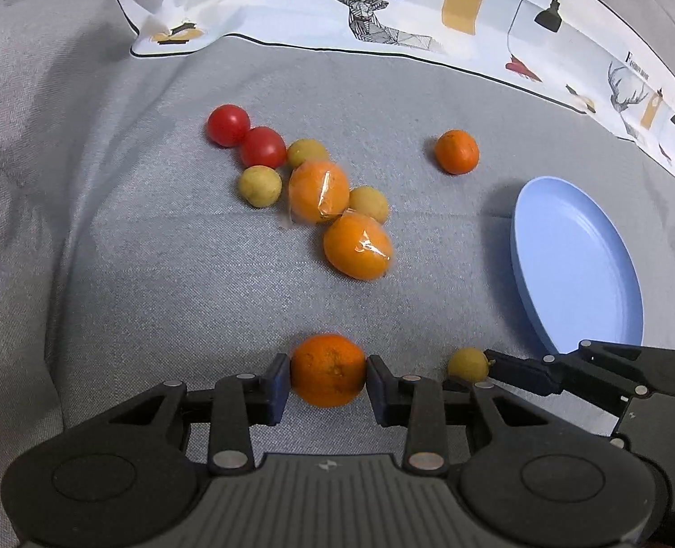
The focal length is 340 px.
<question>Let me check the distance from the spot at pixel (544, 40) to the spot at pixel (260, 260). In metres, please. No need to be exact. Use a full sentence.</question>
<answer>The vector from the spot at pixel (544, 40) to the spot at pixel (260, 260) has a length of 0.62 m.</answer>
<question>Is the spot at pixel (504, 407) at less than 0.2 m from the camera?</question>
<answer>yes</answer>
<question>Need depth of the spot at pixel (105, 102) from the camera. In metres, please. No need to be exact. Use a full sentence.</question>
<answer>From where the picture was taken, the spot at pixel (105, 102) is about 0.21 m away.</answer>
<question>What is the distance between the camera and the spot at pixel (462, 345) (metres)? No need to be exact. Use a full sentence.</question>
<answer>The picture puts the spot at pixel (462, 345) at a depth of 0.21 m.</answer>
<question>please estimate depth for the spot at pixel (544, 40)
In metres, please. No need to be exact. Use a full sentence.</question>
<answer>In camera coordinates, the spot at pixel (544, 40) has a depth of 0.40 m.</answer>
<question>Let me know the depth of the spot at pixel (312, 403). In metres, please. No need to be exact. Use a full sentence.</question>
<answer>Measured from the camera, the spot at pixel (312, 403) is 0.15 m away.</answer>
